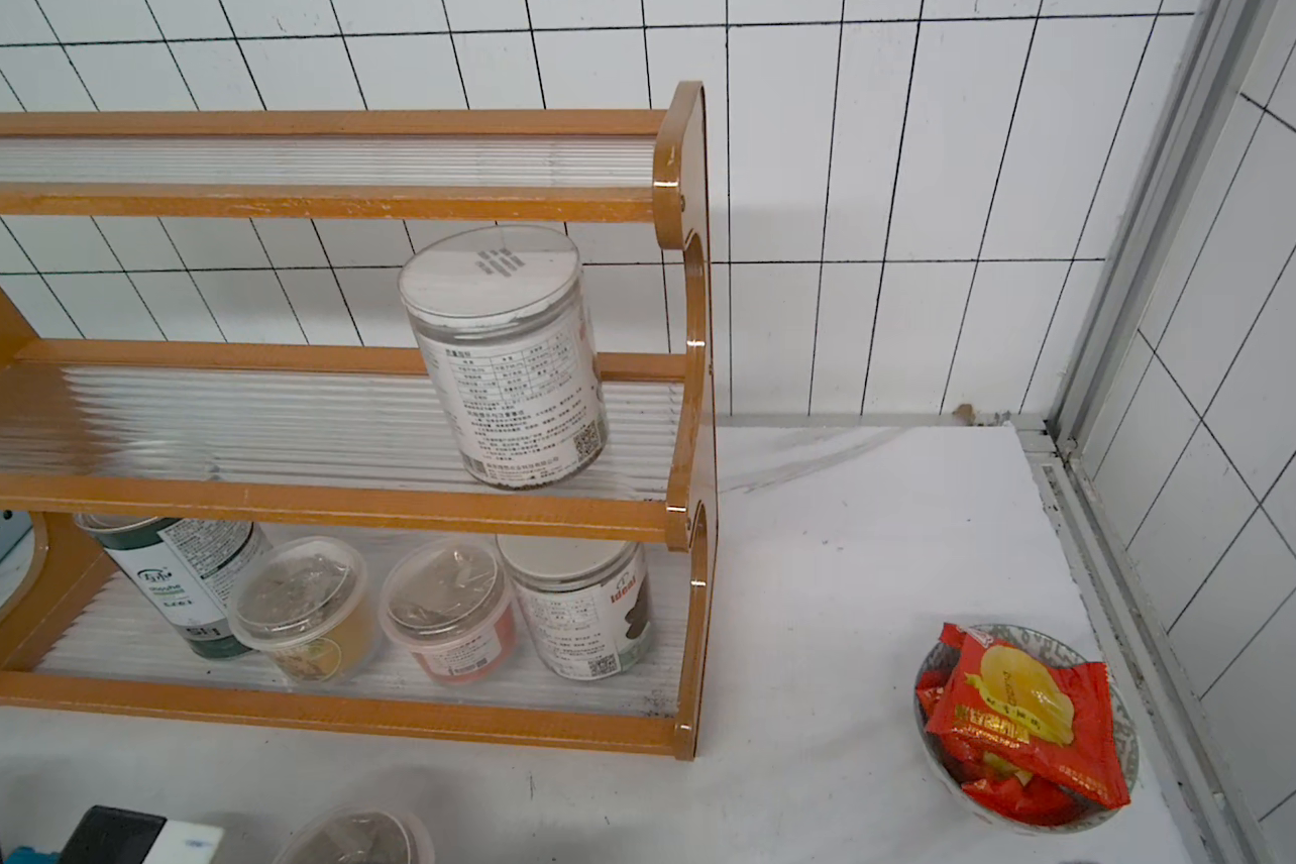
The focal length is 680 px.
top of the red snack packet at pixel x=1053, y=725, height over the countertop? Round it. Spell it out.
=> eight centimetres
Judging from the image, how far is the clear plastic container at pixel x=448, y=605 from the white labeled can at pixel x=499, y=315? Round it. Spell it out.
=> nineteen centimetres
